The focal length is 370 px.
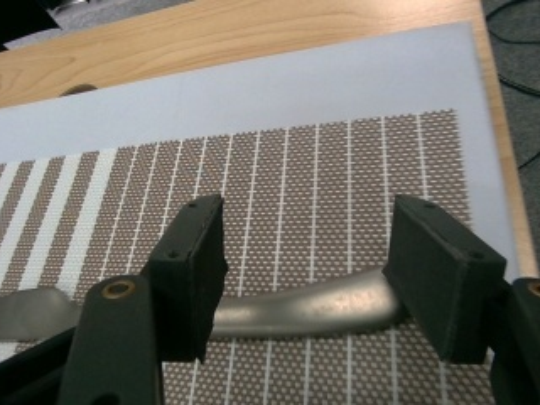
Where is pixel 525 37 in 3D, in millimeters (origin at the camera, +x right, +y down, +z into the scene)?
(659, -424, 926)

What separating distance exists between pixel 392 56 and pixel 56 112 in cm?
19.0

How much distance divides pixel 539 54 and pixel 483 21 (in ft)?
3.157

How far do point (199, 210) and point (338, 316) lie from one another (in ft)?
0.185

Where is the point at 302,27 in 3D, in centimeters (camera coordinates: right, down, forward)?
(1.9, -10.0, 20.9)

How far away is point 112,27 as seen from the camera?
0.279 metres

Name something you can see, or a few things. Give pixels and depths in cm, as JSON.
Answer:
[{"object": "striped placemat", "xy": [324, 169], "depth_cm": 14.2}, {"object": "knife", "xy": [291, 314], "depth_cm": 12.0}]

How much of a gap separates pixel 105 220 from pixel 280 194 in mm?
83

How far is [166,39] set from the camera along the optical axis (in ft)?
0.813

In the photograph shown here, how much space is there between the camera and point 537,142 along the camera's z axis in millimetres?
810

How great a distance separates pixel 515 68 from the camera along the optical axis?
903mm

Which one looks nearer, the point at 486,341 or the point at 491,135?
the point at 486,341

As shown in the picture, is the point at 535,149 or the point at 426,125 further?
the point at 535,149

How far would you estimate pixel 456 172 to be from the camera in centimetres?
12.5

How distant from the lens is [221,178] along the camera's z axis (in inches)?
6.14

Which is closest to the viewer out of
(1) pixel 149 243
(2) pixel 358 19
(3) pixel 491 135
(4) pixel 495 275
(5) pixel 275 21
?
(4) pixel 495 275

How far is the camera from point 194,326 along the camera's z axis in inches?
2.96

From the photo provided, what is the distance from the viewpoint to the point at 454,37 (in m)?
0.150
